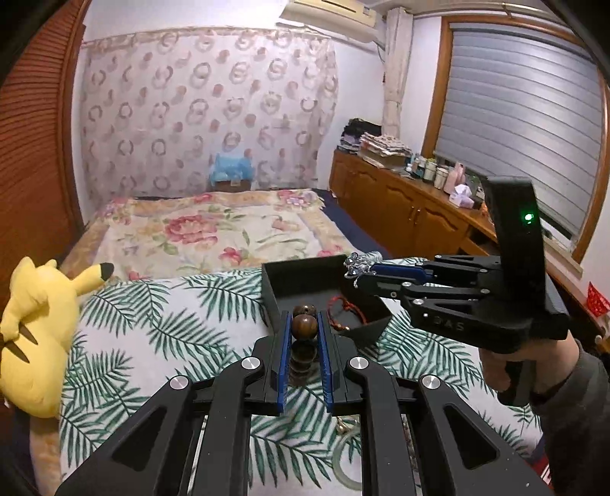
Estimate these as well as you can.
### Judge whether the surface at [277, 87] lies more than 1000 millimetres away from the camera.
Yes.

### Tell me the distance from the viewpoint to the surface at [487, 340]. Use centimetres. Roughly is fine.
Around 10 centimetres.

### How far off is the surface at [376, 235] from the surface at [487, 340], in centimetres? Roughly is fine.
Estimated: 176 centimetres.

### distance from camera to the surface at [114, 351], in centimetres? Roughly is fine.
Approximately 20 centimetres.

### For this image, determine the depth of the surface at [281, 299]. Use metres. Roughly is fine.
Estimated at 0.33 metres.

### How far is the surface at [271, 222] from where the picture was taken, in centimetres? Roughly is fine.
Maybe 115 centimetres.

